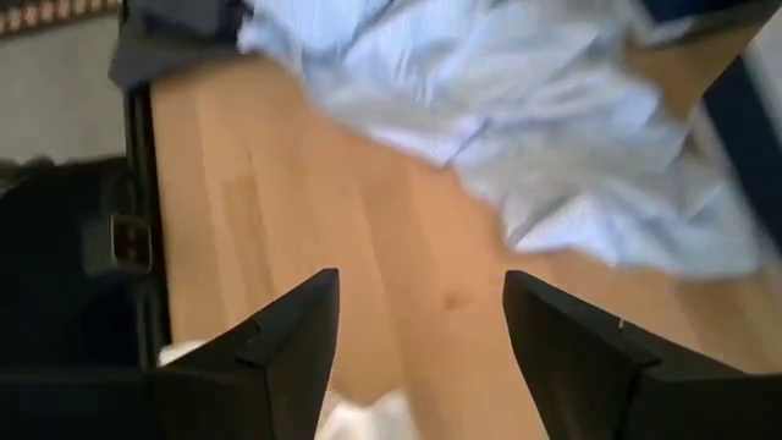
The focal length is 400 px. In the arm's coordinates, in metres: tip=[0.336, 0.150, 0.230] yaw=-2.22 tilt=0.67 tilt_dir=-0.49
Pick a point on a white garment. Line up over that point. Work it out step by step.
White garment: pixel (356, 421)
Where the gripper would land: (439, 327)
Error right in the image: about -0.068 m
Error up in the image: about -0.071 m
Image right, in the arm's axes = (cos(yaw), sin(yaw)) = (cos(-2.22), sin(-2.22)) = (-0.605, -0.797)
Image up, in the arm's axes = (-sin(yaw), cos(yaw)) = (0.797, -0.605)
Move = error right * image right + error up * image up = -0.068 * (-0.605, -0.797) + (-0.071) * (0.797, -0.605) = (-0.015, 0.097) m
Goal = tip + move = (0.336, 0.150) + (-0.015, 0.097) = (0.321, 0.247) m
Distance to move = sqrt((-0.015)^2 + 0.097^2) = 0.098 m
Lined up already (within 0.02 m)? 0.098 >= 0.02, so no
